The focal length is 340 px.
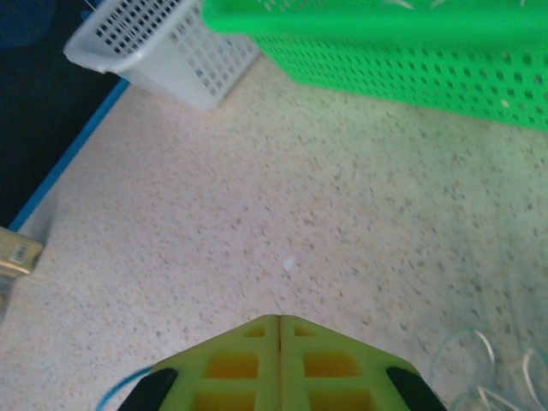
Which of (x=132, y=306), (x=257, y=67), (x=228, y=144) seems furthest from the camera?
(x=257, y=67)

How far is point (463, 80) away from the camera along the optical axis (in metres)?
0.166

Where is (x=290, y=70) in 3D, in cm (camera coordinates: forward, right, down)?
(28.5, 1.3, -11.8)

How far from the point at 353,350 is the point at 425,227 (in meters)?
0.139

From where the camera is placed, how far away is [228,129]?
33.9 centimetres

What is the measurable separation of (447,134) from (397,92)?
4.2 cm

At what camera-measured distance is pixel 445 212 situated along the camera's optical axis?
0.617 feet

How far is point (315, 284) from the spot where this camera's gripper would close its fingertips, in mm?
117

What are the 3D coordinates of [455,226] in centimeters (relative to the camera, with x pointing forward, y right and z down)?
(18.2, 9.8, 1.0)

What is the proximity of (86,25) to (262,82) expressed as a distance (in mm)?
272

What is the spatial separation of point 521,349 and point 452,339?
0.086ft

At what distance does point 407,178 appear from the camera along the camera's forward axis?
211 mm

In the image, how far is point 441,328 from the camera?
0.162 meters

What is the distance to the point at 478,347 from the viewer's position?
0.495ft

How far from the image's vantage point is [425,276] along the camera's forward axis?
0.581 ft

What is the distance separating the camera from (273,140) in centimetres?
29.4

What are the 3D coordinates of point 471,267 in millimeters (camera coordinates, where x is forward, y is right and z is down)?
(168, 99, 30)

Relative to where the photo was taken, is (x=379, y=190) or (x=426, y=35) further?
(x=379, y=190)

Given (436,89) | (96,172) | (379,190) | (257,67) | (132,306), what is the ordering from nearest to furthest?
(436,89) → (379,190) → (132,306) → (257,67) → (96,172)

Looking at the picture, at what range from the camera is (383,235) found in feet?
0.657

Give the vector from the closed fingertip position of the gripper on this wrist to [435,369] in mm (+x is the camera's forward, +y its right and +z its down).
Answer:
(62, 73, 40)

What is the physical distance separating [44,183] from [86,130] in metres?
0.114

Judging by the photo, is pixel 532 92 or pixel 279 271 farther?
pixel 279 271

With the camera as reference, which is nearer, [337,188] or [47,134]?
[337,188]

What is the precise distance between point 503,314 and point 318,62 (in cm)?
19.0

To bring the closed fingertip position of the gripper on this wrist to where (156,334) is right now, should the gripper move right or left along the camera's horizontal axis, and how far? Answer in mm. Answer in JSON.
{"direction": "left", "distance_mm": 92}

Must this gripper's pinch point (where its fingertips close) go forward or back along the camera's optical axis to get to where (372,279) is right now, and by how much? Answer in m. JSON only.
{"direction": "forward", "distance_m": 0.097}
